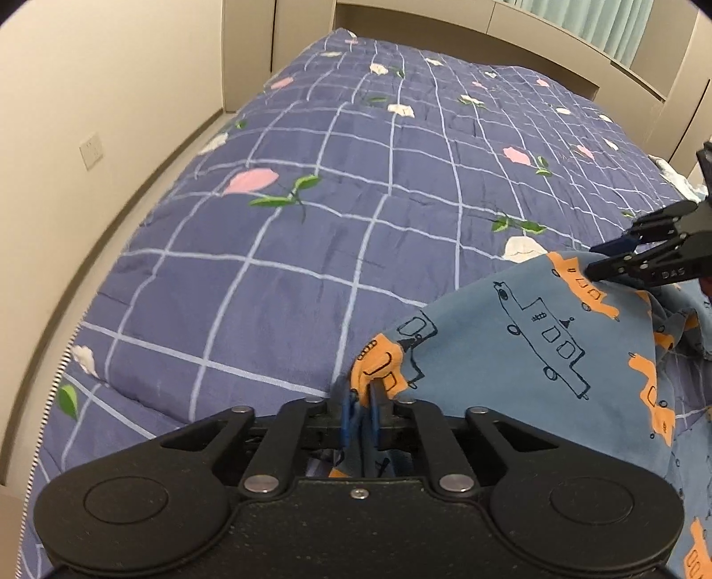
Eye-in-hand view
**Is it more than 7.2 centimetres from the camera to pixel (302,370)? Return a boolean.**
True

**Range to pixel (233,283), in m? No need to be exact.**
The camera is 0.19 metres from pixel (233,283).

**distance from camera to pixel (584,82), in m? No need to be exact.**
Pixel (584,82) sits about 1.17 metres away.

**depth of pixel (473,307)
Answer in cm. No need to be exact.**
Pixel (473,307) sits about 20 centimetres away.

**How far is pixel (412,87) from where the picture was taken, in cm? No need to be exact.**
Depth: 51 centimetres.

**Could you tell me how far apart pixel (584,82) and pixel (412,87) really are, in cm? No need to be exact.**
Around 152 centimetres, point to point.

